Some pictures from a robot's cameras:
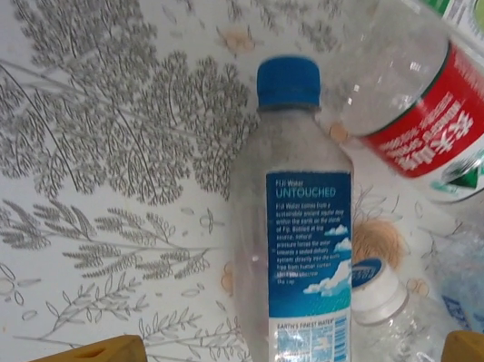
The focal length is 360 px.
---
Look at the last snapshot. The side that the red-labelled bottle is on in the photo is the right.
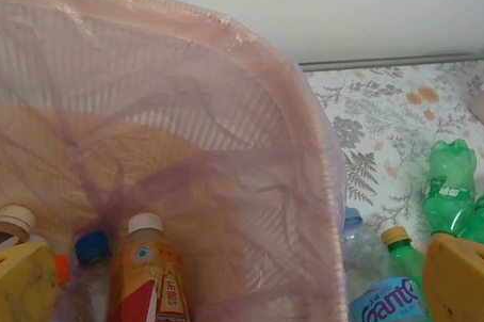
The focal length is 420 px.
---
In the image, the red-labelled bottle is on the left.
